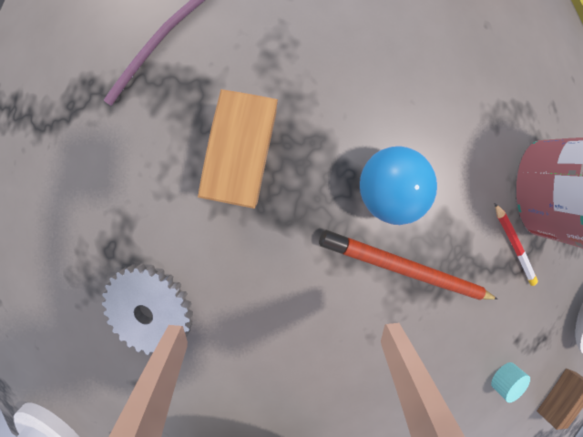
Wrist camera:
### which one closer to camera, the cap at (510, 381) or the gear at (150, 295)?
the gear

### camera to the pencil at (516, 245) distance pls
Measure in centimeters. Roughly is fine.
17 centimeters

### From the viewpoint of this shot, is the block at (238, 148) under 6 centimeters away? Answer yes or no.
no

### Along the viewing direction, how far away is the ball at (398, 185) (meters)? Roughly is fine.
0.12 meters

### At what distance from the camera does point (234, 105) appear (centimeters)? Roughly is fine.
12 centimeters

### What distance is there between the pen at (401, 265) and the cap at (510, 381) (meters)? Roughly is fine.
0.17 meters

